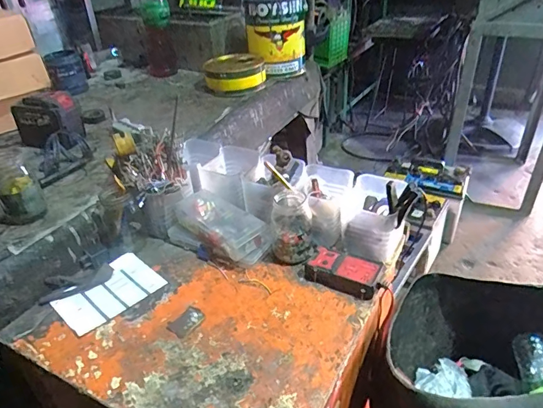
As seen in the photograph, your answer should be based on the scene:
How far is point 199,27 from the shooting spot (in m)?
1.218

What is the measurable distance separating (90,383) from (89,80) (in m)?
0.961

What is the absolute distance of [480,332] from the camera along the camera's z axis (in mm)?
812

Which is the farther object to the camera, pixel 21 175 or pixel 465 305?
pixel 465 305

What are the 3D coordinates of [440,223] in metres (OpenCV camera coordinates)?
(0.486, 0.055, 1.235)

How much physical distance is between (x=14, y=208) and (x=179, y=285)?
0.285 metres

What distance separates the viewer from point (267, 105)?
1118 millimetres

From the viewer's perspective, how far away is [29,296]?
0.626 metres

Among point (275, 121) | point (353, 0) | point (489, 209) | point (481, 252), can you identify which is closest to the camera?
point (275, 121)

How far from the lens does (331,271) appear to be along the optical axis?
625mm

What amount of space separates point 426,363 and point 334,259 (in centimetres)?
39.0

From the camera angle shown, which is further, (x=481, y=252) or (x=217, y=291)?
(x=481, y=252)

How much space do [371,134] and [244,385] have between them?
184.3cm

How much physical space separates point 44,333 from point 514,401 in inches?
24.78

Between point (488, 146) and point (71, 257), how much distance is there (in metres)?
1.843

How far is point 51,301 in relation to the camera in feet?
2.084

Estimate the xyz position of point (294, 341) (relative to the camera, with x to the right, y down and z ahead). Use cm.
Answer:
(3.0, 17.7, 55.5)

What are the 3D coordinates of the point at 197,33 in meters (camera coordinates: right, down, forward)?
(-0.211, -0.487, 1.228)

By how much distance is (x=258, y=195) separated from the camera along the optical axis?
2.412 feet

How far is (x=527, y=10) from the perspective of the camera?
1209 mm

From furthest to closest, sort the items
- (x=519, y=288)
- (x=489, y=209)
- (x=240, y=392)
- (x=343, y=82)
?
(x=343, y=82) → (x=489, y=209) → (x=519, y=288) → (x=240, y=392)

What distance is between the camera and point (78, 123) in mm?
915

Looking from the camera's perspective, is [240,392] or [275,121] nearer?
[240,392]
